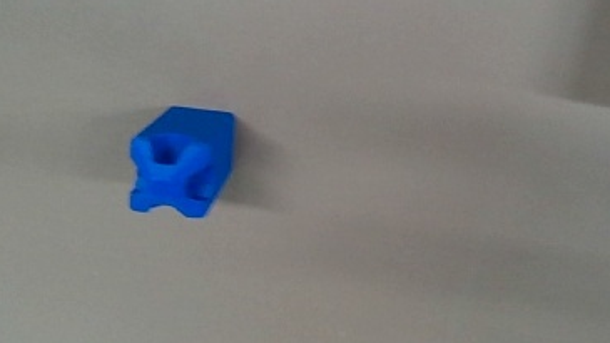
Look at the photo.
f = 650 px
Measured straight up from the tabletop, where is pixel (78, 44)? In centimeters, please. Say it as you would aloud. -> Zero centimetres
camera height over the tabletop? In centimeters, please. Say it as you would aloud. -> Forty-three centimetres
